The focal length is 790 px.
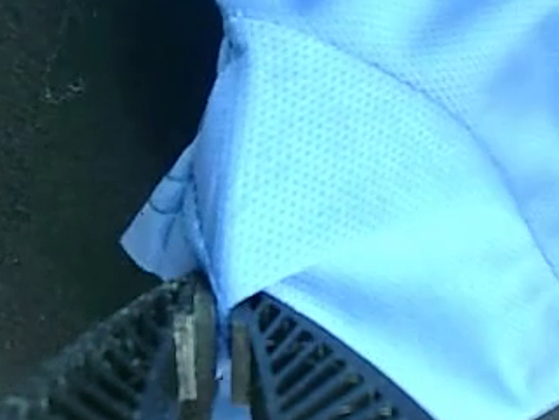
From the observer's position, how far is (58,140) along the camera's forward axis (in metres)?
0.191

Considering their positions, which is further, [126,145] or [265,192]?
[126,145]

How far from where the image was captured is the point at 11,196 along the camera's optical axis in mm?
195

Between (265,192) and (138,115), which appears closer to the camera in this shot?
(265,192)

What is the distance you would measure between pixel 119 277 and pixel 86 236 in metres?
0.014

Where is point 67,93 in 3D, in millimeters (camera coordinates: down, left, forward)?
(-28, 51, 188)

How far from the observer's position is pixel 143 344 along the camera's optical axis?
114mm

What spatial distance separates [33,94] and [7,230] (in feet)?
0.118

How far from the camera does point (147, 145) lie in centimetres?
19.3

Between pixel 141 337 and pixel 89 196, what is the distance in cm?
8.9

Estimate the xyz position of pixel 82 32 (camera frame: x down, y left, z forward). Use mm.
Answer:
(-42, 47, 184)

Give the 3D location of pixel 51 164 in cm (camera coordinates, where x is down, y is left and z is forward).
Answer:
(-1.1, 5.6, 19.3)

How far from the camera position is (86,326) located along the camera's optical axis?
20.7 cm

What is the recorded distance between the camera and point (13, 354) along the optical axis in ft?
0.684

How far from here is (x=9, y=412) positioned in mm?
94

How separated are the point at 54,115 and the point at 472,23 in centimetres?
9.9

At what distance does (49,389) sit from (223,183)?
0.051m

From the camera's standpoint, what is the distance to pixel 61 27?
183mm

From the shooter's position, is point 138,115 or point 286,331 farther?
point 138,115

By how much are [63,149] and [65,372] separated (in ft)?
0.328

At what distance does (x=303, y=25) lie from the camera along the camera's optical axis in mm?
149
